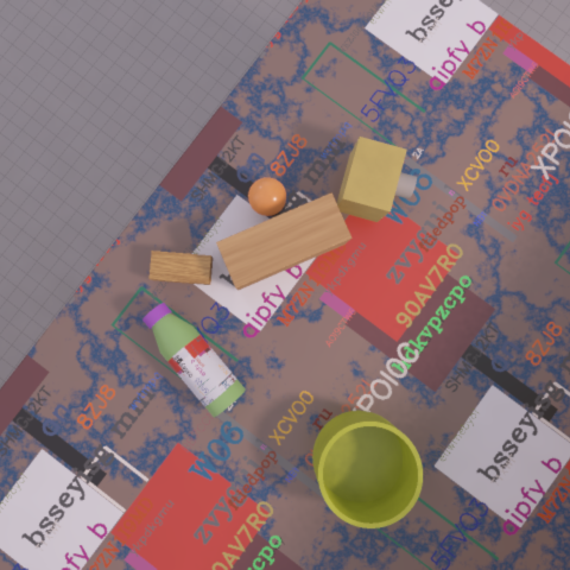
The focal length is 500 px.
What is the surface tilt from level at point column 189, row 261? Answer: 0°
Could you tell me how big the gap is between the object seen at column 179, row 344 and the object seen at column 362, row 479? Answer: 10 cm
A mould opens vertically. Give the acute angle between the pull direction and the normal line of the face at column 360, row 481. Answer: 0°
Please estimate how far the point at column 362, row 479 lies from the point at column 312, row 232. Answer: 28 cm
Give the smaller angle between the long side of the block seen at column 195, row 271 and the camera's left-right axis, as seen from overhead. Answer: 4°
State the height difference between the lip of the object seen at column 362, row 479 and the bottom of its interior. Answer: 6 cm
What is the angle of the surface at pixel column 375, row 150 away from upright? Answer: 90°
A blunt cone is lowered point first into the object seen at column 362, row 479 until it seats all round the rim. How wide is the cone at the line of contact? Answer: 10 cm
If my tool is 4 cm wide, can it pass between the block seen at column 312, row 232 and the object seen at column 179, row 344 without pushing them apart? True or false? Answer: True
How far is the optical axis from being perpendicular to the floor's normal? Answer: 86°
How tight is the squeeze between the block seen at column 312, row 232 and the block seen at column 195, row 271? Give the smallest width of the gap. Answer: 1 cm
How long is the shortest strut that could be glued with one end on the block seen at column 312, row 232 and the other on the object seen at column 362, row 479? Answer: 18 cm
